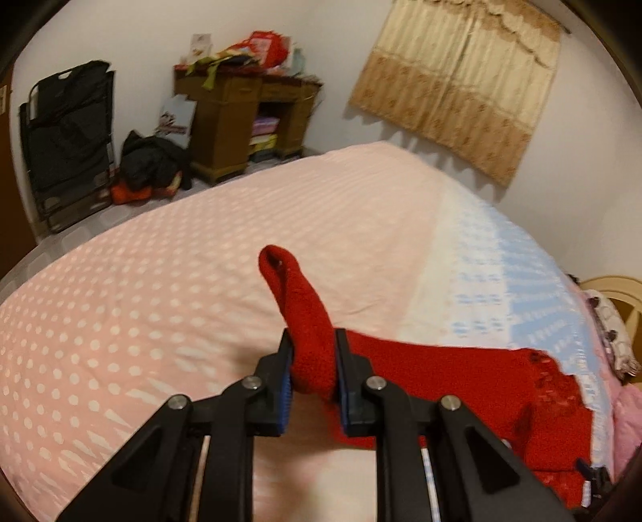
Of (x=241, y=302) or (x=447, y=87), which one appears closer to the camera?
(x=241, y=302)

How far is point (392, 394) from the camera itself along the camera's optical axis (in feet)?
0.22

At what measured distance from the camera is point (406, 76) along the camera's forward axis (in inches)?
54.37

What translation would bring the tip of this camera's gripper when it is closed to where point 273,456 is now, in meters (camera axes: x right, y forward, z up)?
(-0.029, 0.009, -0.095)

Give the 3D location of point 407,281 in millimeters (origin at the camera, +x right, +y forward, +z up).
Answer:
(136, 339, -9)

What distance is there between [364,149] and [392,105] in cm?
126.8

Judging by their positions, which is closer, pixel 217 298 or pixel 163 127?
pixel 217 298

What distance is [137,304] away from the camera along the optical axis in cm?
18.4

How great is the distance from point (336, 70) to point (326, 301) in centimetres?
232.4

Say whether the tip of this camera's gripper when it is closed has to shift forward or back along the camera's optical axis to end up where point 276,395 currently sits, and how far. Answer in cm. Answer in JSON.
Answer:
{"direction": "back", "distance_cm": 6.2}

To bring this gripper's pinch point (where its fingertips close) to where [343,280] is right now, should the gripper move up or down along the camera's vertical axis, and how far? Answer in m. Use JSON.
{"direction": "up", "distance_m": 0.029}

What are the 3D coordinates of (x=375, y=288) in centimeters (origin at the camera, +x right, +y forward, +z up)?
(7.8, 30.5, -1.7)

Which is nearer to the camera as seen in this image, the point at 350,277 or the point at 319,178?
the point at 350,277

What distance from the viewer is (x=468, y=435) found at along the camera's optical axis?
48 millimetres

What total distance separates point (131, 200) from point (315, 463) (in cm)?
167.7

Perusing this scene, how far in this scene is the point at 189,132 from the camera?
126.8 cm

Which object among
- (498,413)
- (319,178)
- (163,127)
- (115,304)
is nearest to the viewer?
(115,304)

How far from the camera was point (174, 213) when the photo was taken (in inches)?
11.52

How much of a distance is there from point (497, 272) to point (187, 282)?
616 millimetres

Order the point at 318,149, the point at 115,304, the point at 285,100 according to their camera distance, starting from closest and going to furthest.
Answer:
the point at 115,304, the point at 285,100, the point at 318,149

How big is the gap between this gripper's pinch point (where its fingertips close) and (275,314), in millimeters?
105

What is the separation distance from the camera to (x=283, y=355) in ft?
0.29

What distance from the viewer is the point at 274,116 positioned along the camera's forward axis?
5.611ft

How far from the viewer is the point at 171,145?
119.8 centimetres

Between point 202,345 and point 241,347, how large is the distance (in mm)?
33

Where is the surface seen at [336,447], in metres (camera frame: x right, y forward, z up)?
(0.018, 0.157, -0.134)

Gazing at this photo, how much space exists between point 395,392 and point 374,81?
2250mm
